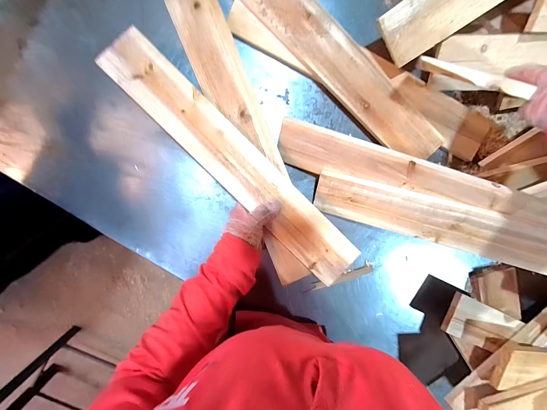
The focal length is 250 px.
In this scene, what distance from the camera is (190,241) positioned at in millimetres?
483

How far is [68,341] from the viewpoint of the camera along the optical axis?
1155 mm

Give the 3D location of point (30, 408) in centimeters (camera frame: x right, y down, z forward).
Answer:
(-103.5, 87.0, 108.1)

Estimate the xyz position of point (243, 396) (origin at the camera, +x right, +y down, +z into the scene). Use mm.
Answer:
(-22, 140, 186)

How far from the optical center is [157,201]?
47.3cm

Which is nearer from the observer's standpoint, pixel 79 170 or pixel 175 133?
pixel 175 133

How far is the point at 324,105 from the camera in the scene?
45.8 centimetres

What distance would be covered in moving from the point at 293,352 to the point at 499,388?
49.3 cm

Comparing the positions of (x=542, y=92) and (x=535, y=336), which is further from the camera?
(x=535, y=336)

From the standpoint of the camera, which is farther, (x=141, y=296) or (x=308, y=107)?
(x=141, y=296)

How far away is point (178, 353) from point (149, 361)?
0.03m

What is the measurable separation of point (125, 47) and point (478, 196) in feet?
1.84

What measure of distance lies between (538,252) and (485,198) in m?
0.11

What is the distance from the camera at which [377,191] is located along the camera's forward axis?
1.342ft

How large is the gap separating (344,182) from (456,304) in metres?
0.33

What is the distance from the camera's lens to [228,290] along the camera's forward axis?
354mm

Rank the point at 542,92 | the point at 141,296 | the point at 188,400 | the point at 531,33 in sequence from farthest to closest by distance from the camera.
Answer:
1. the point at 141,296
2. the point at 531,33
3. the point at 542,92
4. the point at 188,400

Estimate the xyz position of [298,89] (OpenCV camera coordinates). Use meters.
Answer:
(0.043, -0.203, 0.447)

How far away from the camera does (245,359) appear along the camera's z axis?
211mm

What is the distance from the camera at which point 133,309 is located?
3.974 feet

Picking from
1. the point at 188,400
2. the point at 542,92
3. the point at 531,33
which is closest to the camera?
the point at 188,400

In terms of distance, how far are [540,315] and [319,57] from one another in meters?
0.65

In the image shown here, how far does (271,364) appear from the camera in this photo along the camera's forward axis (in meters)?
0.21
